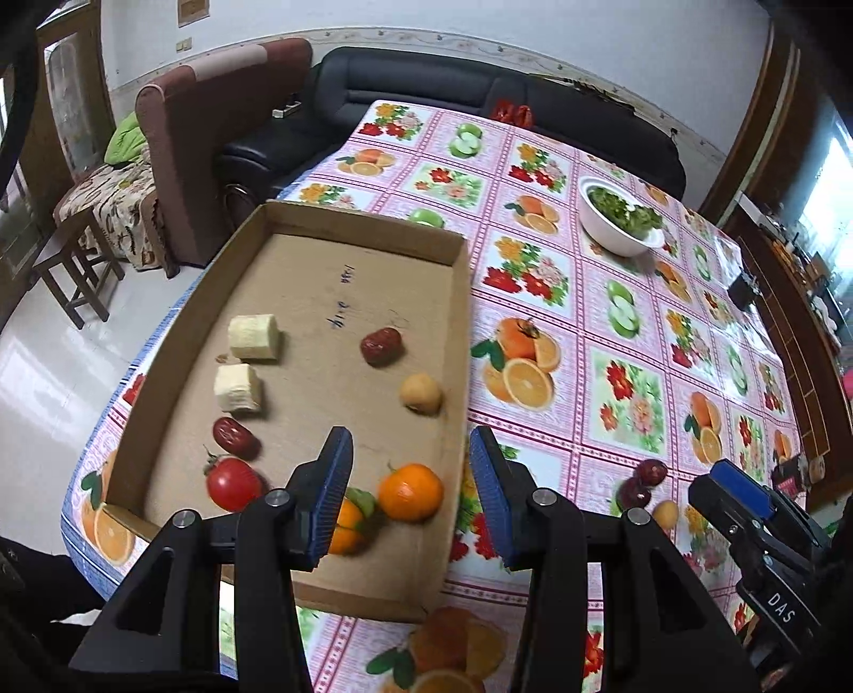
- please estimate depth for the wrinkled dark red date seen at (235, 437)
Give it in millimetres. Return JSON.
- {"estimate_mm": 180}
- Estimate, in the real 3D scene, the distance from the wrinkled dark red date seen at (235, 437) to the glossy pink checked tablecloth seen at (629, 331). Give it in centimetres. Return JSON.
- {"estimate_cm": 38.2}
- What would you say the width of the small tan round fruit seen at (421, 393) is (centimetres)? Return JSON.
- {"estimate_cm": 3.1}
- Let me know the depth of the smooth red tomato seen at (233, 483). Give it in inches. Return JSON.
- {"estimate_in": 6.1}
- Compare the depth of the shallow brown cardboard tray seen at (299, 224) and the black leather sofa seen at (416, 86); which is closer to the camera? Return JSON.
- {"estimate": "shallow brown cardboard tray"}
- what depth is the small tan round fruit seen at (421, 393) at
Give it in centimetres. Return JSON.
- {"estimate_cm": 21.4}
